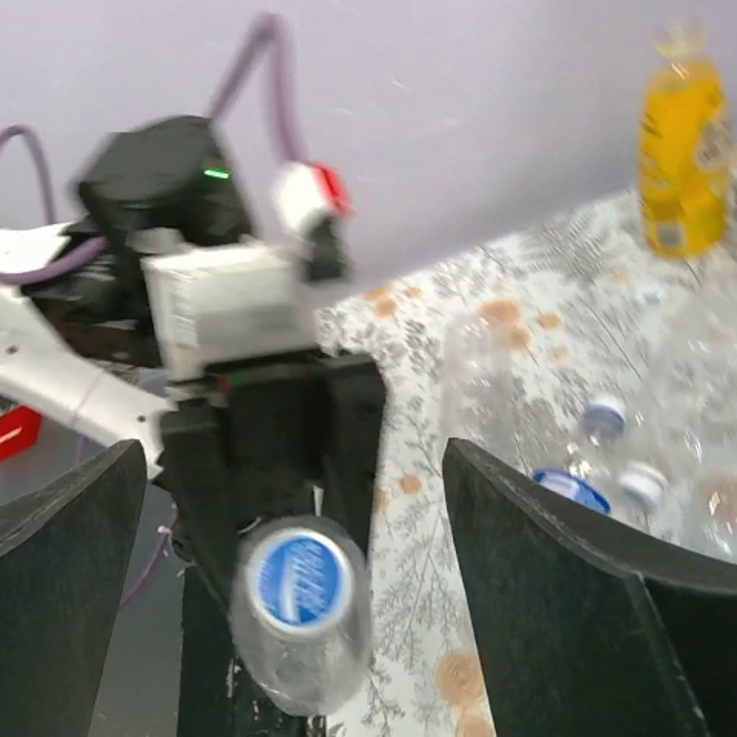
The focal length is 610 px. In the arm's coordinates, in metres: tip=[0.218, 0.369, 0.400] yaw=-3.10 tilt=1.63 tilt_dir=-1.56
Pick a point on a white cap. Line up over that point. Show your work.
White cap: pixel (642, 482)
Going straight down, the gripper lands: below the image
Error right in the image: about 0.116 m
Error up in the image: about 0.157 m
Image right, in the arm's axes = (cos(yaw), sin(yaw)) = (cos(-3.10), sin(-3.10)) = (-0.999, -0.042)
Image up, in the arm's axes = (-sin(yaw), cos(yaw)) = (0.042, -0.999)
Move = error right * image right + error up * image up = 0.116 * (-0.999, -0.042) + 0.157 * (0.042, -0.999) = (-0.109, -0.162) m
New position = tip + move = (0.218, 0.369) + (-0.109, -0.162) = (0.109, 0.207) m
Length of the move = sqrt((-0.109)^2 + (-0.162)^2) = 0.195 m
Already lined up (within 0.02 m)? 0.195 >= 0.02, so no
